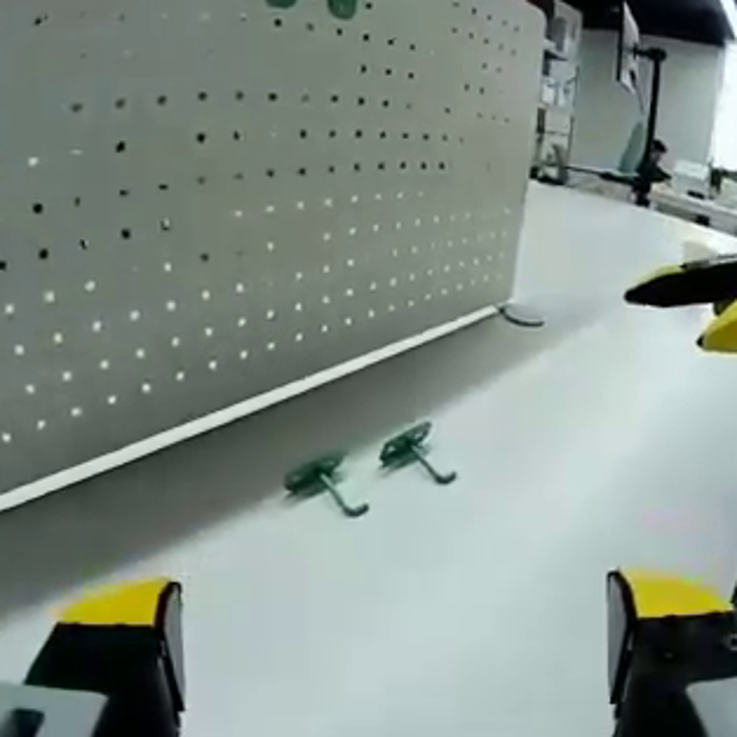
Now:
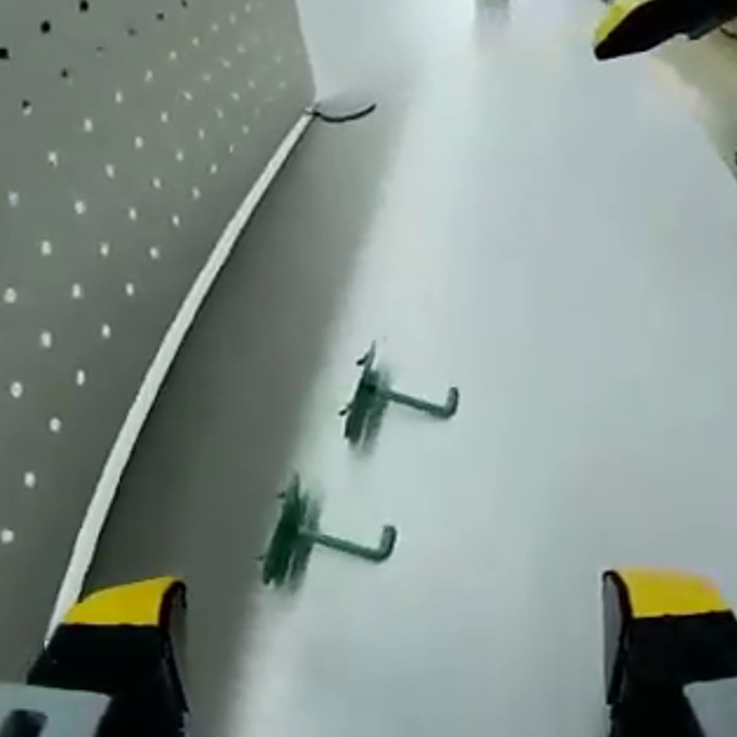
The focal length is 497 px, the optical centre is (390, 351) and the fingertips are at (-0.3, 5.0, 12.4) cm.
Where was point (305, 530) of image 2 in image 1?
[326, 481]
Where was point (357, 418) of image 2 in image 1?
[394, 456]
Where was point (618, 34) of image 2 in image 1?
[647, 288]
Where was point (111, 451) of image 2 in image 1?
[213, 413]
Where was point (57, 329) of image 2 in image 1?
[217, 332]
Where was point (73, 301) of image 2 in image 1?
[238, 325]
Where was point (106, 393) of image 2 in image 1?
[228, 384]
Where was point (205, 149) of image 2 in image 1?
[391, 293]
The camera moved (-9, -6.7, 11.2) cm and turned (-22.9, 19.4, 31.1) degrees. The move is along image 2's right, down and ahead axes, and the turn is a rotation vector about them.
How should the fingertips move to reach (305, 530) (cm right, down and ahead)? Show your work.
Match in image 1: (326, 481)
Lens distortion: small
Without the rotation = (326, 481) rotated by (22.9, -19.4, -31.1) degrees = (182, 352)
Disparity in y = 352 - 530 = -178 px
Pixels from centre = 352 - 351 = 1 px
Depth = (focal length * move down - pixels from centre * move ahead) / disparity = (497 * (-6.7) - 1 * 11.2) / (-178) = (-3329.9 - 11.2) / (-178) = -3341.1 / (-178) = 18.8 cm
Right of the camera ≈ -3.4 cm
Down from the camera ≈ 7.2 cm
From the fingertips = (right, down, depth) - fingertips = (-3.4, 7.2, 18.8) - (-0.3, 5.0, 12.4) = (-3.1, 2.2, 6.4) cm
Between the fingers? no
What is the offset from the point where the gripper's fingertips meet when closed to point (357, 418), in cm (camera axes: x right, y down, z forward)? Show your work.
Match in image 1: (394, 456)
Lens distortion: small
Without the rotation = (394, 456) rotated by (22.9, -19.4, -31.1) degrees = (229, 292)
Disparity in x = 229 - 357 = -128 px
Pixels from centre = 229 - 390 = -161 px
Depth = (focal length * move right - pixels from centre * move ahead) / disparity = (497 * (-9) - (-161) * 11.2) / (-128) = (-4473 - (-1803.2)) / (-128) = -2669.8 / (-128) = 20.9 cm
Right of the camera = (x - centre x) * depth / focal length = (357 - 390) * 20.9 / 497 = -1.4 cm
Down from the camera = (y - centre y) * depth / focal length = (418 - 351) * 20.9 / 497 = 2.8 cm
From the fingertips = (right, down, depth) - fingertips = (-1.4, 2.8, 20.9) - (-0.3, 5.0, 12.4) = (-1.1, -2.2, 8.5) cm
Between the fingers? no
